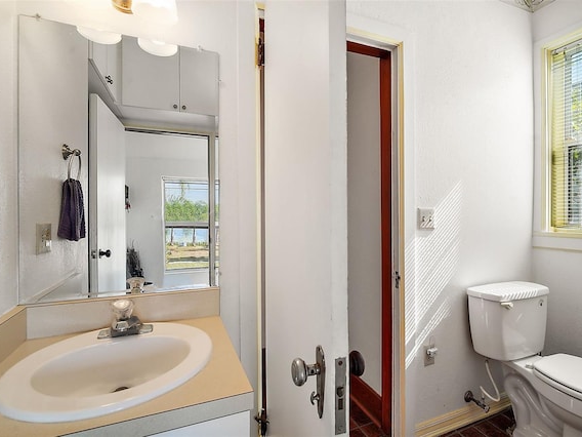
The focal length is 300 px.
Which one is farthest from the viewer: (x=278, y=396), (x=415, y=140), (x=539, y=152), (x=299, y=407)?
(x=539, y=152)

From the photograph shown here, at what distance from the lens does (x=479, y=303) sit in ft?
4.87

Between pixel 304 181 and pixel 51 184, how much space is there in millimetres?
841

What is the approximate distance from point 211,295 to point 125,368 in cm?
34

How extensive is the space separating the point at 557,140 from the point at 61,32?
2.41 meters

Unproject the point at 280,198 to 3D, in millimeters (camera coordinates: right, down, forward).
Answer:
(-32, -62, 934)

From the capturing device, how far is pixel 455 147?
1.51m

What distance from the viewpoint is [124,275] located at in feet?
3.55

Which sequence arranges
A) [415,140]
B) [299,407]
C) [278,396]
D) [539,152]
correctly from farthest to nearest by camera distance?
[539,152], [415,140], [278,396], [299,407]

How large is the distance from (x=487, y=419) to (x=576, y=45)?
2.15m

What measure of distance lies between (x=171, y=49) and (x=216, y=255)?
774 millimetres

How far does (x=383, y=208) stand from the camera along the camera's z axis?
1.57m

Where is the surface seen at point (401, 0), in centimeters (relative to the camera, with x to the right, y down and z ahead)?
(51, -101, 136)

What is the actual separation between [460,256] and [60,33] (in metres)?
1.91

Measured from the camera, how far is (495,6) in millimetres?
1593

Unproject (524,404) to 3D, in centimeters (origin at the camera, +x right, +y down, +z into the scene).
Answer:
(118, 94, 145)

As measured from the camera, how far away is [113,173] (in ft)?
3.58

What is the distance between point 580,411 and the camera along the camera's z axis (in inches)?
43.8

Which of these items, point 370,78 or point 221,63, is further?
point 370,78

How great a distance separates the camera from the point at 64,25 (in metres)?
0.99

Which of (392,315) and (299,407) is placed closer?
(299,407)

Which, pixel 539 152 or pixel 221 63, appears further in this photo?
pixel 539 152

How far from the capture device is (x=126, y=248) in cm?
110
